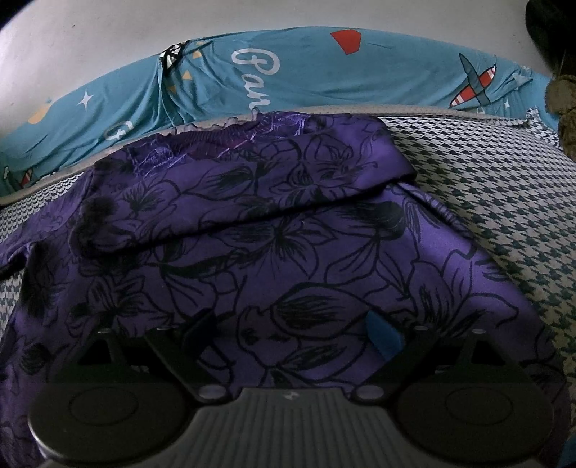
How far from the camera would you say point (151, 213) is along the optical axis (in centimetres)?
23.8

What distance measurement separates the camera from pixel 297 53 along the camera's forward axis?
38.3cm

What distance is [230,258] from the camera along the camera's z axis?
0.665 ft

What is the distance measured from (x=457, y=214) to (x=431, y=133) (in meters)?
0.206

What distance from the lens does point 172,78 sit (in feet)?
1.235

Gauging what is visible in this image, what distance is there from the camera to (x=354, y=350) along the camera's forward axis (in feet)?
0.462

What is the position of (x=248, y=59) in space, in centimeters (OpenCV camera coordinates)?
(-7.2, -33.0, 38.1)

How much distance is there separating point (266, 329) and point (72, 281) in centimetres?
18.7

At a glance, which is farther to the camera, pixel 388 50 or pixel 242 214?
pixel 388 50

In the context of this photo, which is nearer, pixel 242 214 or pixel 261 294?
pixel 261 294

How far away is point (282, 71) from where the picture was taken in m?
0.397

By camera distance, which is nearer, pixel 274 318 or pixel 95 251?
pixel 274 318

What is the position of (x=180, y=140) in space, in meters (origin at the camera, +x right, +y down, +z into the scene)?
(-0.158, -0.157, 0.343)

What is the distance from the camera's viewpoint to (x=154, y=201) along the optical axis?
25.0 cm

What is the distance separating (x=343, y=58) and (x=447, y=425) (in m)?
0.522

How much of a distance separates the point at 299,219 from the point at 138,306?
14.7cm

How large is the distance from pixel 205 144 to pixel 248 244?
0.191 metres

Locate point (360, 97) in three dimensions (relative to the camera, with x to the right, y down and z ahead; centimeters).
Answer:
(12.8, -27.7, 42.4)

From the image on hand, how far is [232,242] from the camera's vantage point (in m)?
0.216

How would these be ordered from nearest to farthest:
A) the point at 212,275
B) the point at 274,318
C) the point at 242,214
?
the point at 274,318
the point at 212,275
the point at 242,214

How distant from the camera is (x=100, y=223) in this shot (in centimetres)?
22.7

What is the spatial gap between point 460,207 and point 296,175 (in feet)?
0.564

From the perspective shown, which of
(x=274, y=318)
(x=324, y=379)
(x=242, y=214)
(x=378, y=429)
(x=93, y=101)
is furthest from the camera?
(x=93, y=101)
